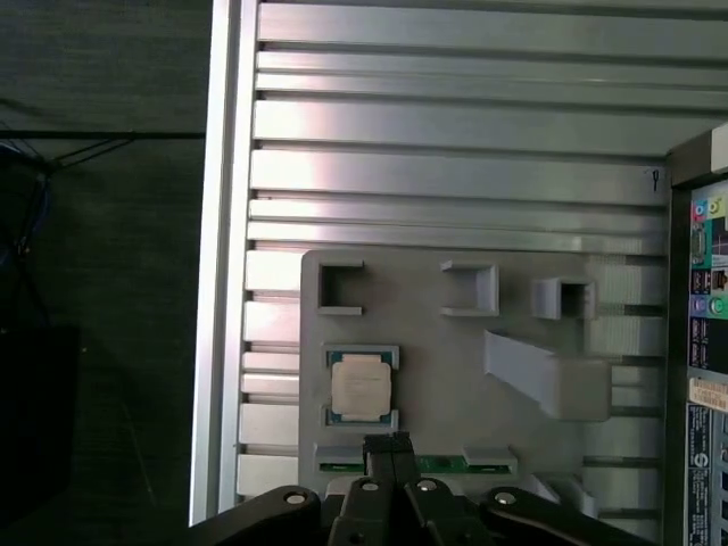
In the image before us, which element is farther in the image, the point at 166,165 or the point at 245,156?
the point at 166,165

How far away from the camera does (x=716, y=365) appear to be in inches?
12.17

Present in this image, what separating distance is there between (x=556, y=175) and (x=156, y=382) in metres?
1.146

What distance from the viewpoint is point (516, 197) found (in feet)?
1.169

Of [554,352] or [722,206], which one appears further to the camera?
[722,206]

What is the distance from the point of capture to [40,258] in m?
1.211

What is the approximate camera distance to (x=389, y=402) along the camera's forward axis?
33.2 cm

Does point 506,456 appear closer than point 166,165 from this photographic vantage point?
Yes

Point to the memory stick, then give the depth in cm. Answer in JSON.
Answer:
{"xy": [432, 462], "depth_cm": 33.3}

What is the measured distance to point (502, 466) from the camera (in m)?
0.324

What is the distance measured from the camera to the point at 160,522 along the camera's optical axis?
1.189 m

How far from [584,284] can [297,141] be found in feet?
0.787

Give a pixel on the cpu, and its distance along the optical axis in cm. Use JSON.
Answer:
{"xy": [362, 388], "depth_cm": 33.0}

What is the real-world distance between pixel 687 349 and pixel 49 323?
1.386 meters

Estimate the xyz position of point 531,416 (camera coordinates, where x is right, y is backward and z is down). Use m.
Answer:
(0.131, -0.345, 0.107)

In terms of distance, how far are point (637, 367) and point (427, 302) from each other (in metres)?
0.175

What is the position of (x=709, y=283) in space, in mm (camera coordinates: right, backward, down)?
(247, -317, 4)

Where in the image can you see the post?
(535, 369)

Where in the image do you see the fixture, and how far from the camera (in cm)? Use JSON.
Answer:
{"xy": [432, 354], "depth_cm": 34.6}

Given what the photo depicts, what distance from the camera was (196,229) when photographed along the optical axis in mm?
1210

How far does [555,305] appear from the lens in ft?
1.010
